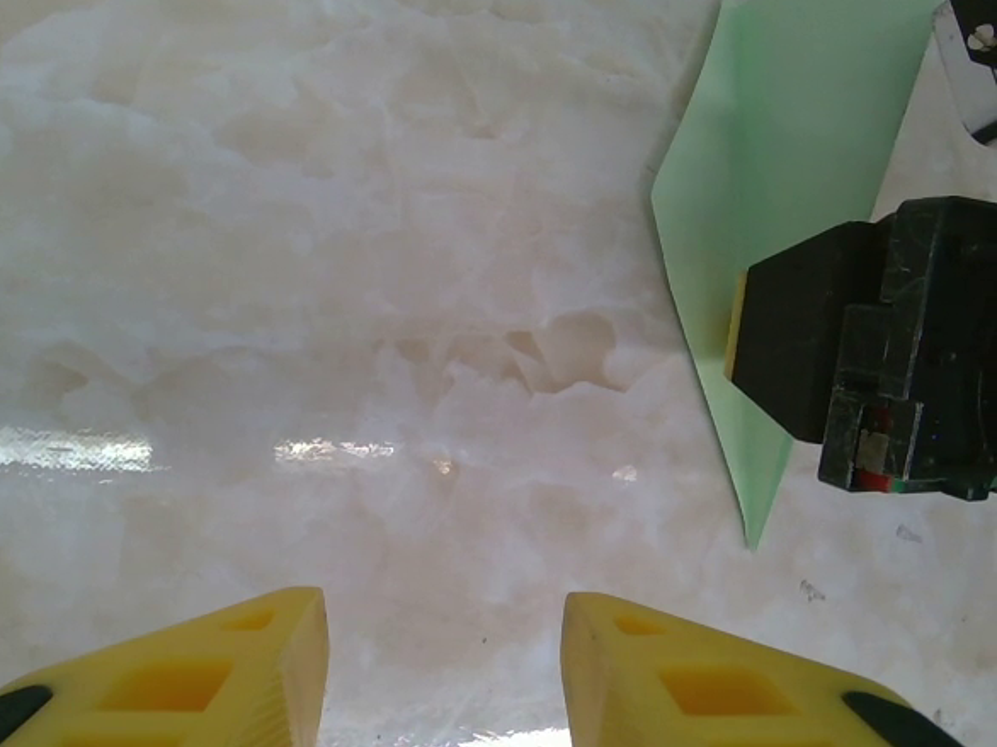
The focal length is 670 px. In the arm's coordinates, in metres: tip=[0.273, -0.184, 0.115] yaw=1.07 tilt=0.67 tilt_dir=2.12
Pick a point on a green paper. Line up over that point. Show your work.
Green paper: pixel (780, 152)
Spot straight below the gripper: (312, 536)
Gap right in the image ≈ 0.153 m
Gap up in the image ≈ 0.129 m
Image right, in the arm's axes = (cos(yaw), sin(yaw)) = (cos(1.07), sin(1.07)) = (0.480, 0.877)
Image up, in the arm's axes = (-sin(yaw), cos(yaw)) = (-0.877, 0.480)
Move = gap right * image right + gap up * image up = 0.153 * (0.480, 0.877) + 0.129 * (-0.877, 0.480) = (-0.040, 0.196) m
Target = tip + move = (0.273, -0.184) + (-0.040, 0.196) = (0.233, 0.012) m
Length of the move = sqrt((-0.040)^2 + 0.196^2) = 0.200 m
Lined up before moving (within 0.02 m)? 0.200 >= 0.02, so no
